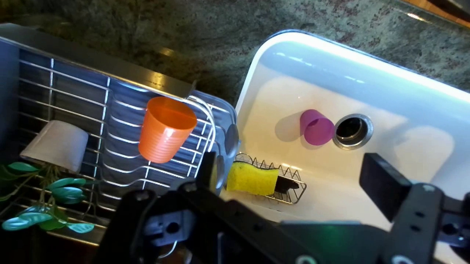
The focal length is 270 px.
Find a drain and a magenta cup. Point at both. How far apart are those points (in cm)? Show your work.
Drain: at (353, 131), depth ≈ 78.1 cm
Magenta cup: at (319, 128), depth ≈ 68.7 cm
Offset in the image plane ≈ 12.8 cm
Depth offset = 78.1 - 68.7 = 9.4 cm
Straight-line distance = √(offset in the image plane² + depth offset²) = √(12.8² + 9.4²) = 15.9 cm
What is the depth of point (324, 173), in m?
0.82
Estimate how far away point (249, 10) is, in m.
0.43
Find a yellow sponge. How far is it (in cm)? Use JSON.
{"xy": [251, 179], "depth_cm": 63.3}
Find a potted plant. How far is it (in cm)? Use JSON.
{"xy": [62, 143], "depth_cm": 40.8}
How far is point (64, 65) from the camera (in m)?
0.42
